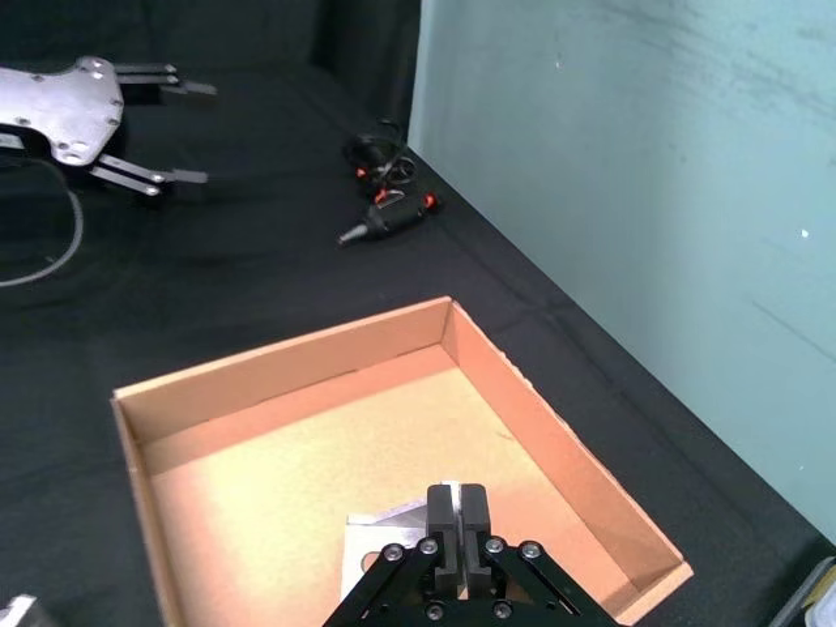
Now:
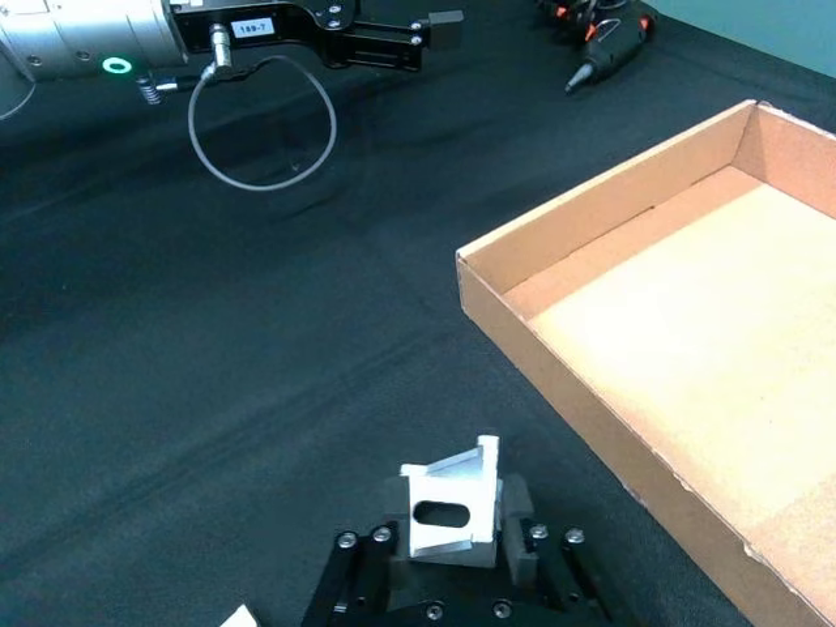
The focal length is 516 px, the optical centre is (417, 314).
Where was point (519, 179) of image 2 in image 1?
[256, 318]
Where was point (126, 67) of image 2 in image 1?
out of view
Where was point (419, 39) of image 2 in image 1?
[157, 191]
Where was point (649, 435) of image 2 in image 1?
[235, 600]
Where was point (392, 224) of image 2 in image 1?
[114, 338]
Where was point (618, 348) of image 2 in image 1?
[253, 505]
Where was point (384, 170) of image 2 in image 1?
[138, 281]
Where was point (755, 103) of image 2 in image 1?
[451, 301]
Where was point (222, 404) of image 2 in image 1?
out of view
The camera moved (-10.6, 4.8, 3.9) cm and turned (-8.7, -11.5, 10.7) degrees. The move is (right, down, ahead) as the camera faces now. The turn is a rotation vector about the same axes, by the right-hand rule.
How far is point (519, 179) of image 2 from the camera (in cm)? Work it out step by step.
Same point in image 1: (256, 318)
Lens distortion: small
Without the rotation = (256, 318) rotated by (8.7, 11.5, -10.7) degrees = (359, 260)
Parallax in x = 359 − 519 = -160 px
Pixels from centre = 359 − 417 = -58 px
Depth = (focal length × move right − pixels from centre × move ahead) ÷ parallax = (516 × (-10.6) − (-58) × 3.9) ÷ (-160) = (-5469.6 − (-226.2)) ÷ (-160) = -5243.4 ÷ (-160) = 32.8 cm
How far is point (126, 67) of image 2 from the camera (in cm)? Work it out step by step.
Same point in image 1: out of view, so can't triangulate
Estimated depth ≈ 26.3 cm
